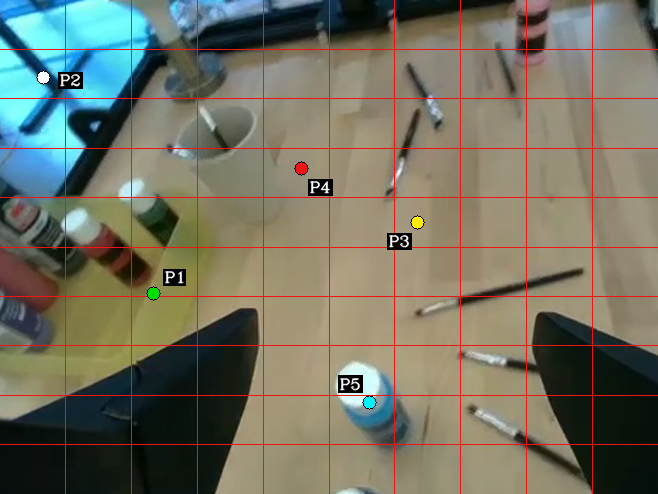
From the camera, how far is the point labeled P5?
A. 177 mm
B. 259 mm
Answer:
B
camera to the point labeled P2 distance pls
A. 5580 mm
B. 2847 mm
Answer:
B
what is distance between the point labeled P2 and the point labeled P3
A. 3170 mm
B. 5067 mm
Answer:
A
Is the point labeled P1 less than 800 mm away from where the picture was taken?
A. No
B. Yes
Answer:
B
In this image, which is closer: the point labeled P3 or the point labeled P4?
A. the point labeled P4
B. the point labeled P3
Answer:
B
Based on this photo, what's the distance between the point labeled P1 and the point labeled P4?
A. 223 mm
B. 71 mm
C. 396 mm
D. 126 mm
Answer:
A
